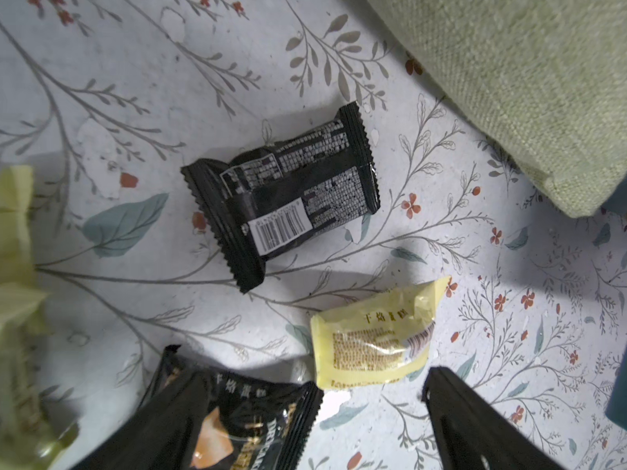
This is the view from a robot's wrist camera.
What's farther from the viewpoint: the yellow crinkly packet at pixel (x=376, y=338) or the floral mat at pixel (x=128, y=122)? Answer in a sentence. My answer is the yellow crinkly packet.
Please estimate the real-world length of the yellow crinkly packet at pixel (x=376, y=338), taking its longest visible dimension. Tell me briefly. About 2.4 in.
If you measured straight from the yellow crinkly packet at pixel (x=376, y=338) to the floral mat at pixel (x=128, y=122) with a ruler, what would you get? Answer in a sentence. It comes to 5.3 in.
